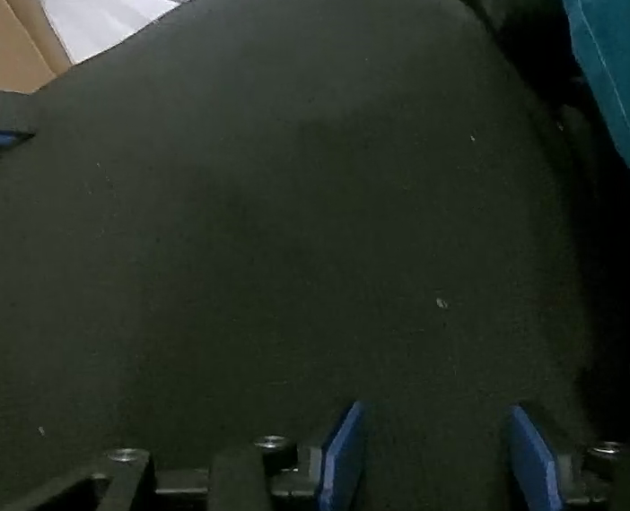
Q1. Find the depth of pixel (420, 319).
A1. The depth is 7.9 inches.

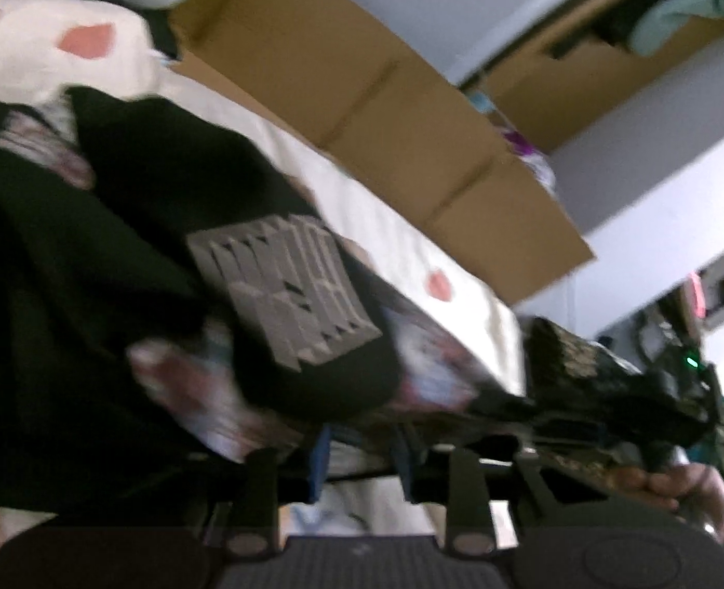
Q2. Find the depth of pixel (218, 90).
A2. The depth is 19.2 inches.

